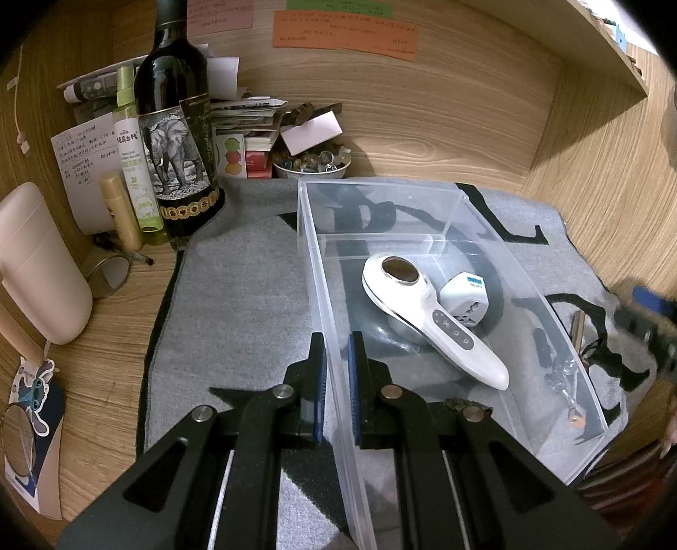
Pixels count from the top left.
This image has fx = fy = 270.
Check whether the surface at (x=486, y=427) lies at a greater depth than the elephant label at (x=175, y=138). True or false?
False
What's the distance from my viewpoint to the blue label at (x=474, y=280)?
19.9 cm
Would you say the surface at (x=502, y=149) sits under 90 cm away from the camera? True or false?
True
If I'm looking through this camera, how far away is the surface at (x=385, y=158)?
40.8 cm
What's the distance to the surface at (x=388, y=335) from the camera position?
20.3 cm
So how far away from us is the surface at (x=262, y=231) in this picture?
26.6 cm
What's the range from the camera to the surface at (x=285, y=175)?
31.0 cm
